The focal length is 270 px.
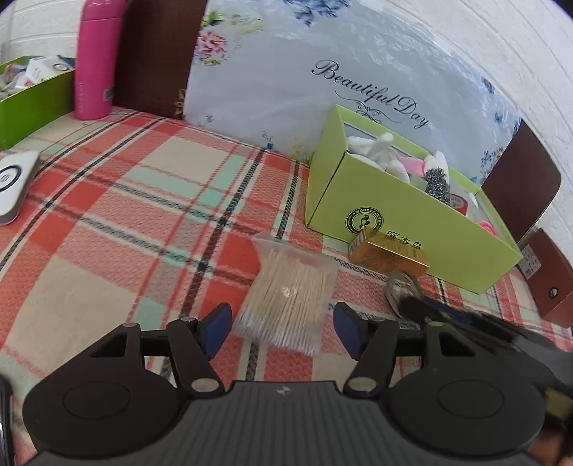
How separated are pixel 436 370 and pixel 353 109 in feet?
1.09

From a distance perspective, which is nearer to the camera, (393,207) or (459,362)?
(459,362)

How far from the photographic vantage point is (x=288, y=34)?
9.80 inches

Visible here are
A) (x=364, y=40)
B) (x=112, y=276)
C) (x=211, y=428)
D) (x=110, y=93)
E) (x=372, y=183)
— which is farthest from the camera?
(x=110, y=93)

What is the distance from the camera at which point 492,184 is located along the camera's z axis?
0.34 metres

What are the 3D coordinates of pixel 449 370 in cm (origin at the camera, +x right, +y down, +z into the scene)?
(4.7, 3.6, 5.7)

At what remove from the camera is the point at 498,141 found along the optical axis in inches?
11.48

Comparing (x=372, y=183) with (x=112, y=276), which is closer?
(x=112, y=276)

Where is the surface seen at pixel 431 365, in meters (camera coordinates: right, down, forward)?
(0.043, 0.035, 0.062)

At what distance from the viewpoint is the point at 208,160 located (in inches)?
11.05

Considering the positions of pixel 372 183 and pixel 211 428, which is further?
pixel 372 183

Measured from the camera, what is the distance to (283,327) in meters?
0.17

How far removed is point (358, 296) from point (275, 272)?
0.257ft

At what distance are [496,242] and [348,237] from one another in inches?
6.97

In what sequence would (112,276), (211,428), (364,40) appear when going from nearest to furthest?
(211,428), (112,276), (364,40)

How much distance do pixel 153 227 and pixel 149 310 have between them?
0.07 metres

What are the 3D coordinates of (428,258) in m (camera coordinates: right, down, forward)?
(0.160, 0.017, 0.260)

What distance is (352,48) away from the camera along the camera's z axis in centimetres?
25.4

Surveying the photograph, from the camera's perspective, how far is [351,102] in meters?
0.30

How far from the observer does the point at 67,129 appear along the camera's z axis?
237 millimetres

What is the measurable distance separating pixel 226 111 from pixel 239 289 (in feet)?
0.86

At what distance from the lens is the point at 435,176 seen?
258 mm

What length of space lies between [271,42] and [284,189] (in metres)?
0.19
